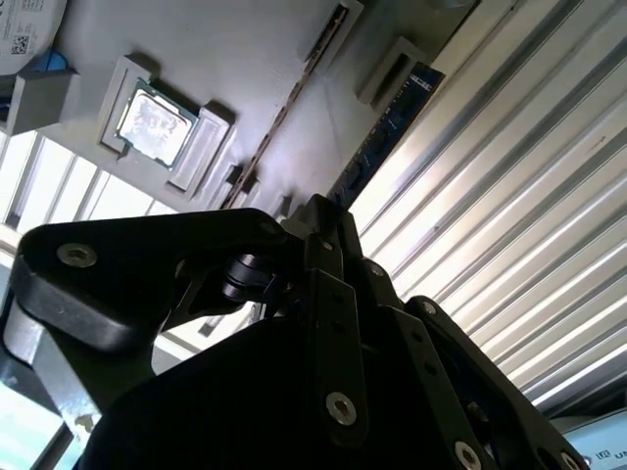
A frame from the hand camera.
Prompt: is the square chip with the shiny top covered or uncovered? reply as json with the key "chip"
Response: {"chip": "uncovered"}

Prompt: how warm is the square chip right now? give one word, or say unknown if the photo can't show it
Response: unknown

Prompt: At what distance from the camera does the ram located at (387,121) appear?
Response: I'd estimate 13 cm.

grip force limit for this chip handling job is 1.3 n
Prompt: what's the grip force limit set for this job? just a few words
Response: 1.3 n

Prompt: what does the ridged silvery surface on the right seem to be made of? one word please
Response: metal

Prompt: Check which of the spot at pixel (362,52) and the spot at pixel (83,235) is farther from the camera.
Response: The spot at pixel (362,52) is farther.

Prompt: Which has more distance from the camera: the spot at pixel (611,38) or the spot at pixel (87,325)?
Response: The more distant is the spot at pixel (611,38).

